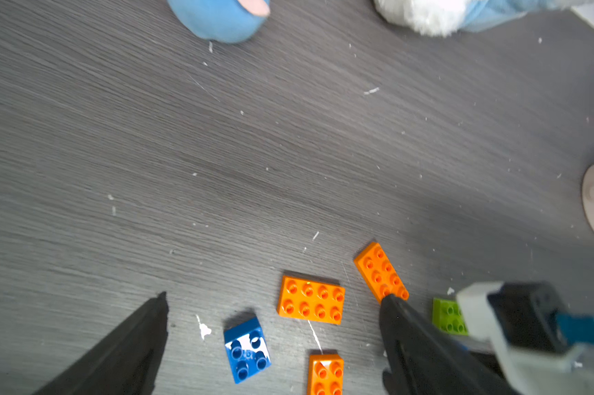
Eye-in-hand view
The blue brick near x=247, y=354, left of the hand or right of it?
left
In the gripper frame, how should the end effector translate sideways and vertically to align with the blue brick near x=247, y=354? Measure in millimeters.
left: 17, then down: 112
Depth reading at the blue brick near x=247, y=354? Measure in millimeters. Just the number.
186
